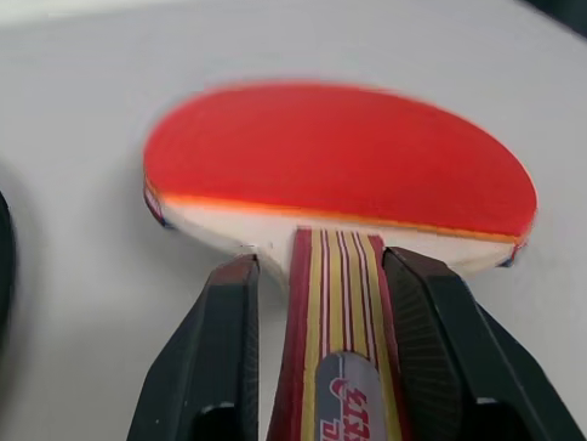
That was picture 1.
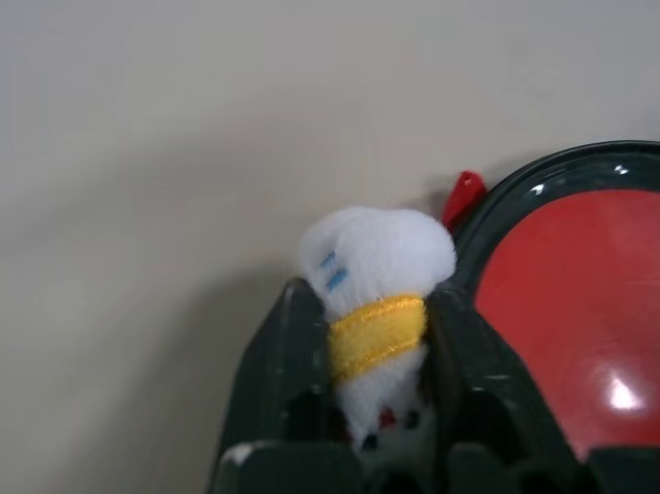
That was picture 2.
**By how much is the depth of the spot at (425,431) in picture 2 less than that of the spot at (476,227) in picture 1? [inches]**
3.0

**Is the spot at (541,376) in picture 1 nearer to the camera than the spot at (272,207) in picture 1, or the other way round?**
spot at (541,376) in picture 1

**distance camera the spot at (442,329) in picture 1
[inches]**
2.6

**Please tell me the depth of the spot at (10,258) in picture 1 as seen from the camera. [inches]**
7.4

